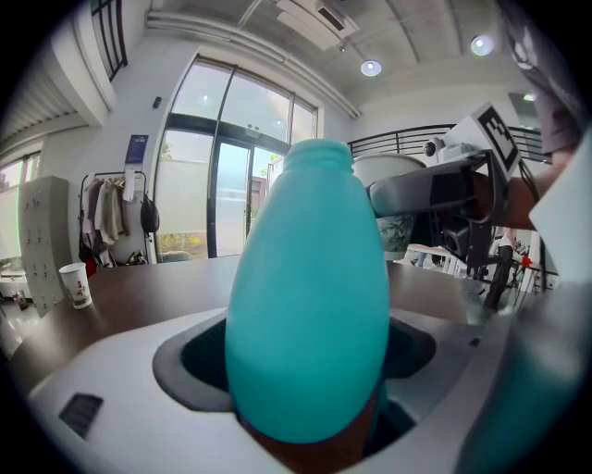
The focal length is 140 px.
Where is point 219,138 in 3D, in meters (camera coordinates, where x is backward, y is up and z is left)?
(-2.022, 1.811, 1.436)

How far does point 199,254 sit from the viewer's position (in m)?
2.193

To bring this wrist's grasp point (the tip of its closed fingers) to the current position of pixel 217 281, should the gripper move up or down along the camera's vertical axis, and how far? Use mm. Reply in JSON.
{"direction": "down", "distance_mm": 69}

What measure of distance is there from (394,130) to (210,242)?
201.65 inches

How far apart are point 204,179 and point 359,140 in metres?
4.209

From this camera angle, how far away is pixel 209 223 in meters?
2.202

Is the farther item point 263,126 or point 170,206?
point 263,126

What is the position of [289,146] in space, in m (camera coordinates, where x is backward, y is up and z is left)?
(-2.914, 2.128, 0.206)

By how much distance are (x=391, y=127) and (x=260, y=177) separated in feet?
12.448

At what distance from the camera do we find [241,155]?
2.378m

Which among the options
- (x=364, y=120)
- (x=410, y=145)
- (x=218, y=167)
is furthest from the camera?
(x=364, y=120)

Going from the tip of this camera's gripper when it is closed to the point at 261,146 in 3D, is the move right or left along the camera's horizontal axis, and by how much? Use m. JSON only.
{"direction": "left", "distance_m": 0.783}

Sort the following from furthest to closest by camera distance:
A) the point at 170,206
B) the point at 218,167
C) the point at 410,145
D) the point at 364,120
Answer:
1. the point at 364,120
2. the point at 410,145
3. the point at 218,167
4. the point at 170,206

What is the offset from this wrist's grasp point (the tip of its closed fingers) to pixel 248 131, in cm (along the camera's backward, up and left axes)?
(-217.1, 214.8, 100.3)

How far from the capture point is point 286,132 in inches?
112.27

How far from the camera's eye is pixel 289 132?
2.861 metres

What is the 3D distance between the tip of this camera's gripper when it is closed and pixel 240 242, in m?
2.814

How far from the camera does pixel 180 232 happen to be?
1949mm

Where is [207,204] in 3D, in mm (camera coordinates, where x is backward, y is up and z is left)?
(-2125, 584, 1568)

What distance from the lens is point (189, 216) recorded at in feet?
6.544

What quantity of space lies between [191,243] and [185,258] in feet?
0.994

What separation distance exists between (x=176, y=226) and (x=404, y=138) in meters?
5.415

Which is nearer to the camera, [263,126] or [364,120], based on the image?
[263,126]

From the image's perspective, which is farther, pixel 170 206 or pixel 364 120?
pixel 364 120

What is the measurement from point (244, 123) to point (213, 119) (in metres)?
0.626

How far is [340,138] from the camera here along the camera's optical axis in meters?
3.588

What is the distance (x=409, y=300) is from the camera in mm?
278
